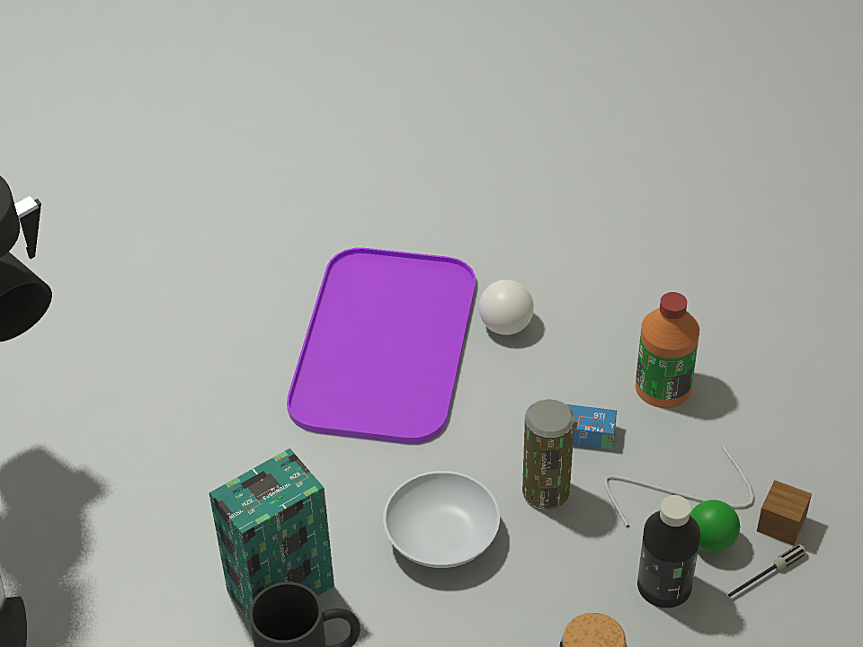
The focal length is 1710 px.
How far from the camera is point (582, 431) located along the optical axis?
1942 mm

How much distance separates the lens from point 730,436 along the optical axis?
196.7cm

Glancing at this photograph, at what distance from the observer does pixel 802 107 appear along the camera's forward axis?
2.367 m

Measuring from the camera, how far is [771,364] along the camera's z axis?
6.698ft

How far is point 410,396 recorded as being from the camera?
2013 millimetres

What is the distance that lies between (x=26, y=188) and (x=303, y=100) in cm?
40.2

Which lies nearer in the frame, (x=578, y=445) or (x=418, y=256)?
(x=578, y=445)

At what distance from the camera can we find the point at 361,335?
2.082 m

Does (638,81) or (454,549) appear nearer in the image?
(454,549)

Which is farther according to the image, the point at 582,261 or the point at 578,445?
the point at 582,261

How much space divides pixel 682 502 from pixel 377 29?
1.044m

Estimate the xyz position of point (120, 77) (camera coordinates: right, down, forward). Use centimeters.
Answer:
(-44.4, -35.1, 243.9)

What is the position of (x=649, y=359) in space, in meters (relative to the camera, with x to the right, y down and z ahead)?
(0.249, 0.042, 1.951)

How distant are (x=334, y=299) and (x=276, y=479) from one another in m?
0.451

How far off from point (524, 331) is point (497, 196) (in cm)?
24.5

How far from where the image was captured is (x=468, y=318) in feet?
6.887

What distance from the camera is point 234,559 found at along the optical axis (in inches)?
68.62
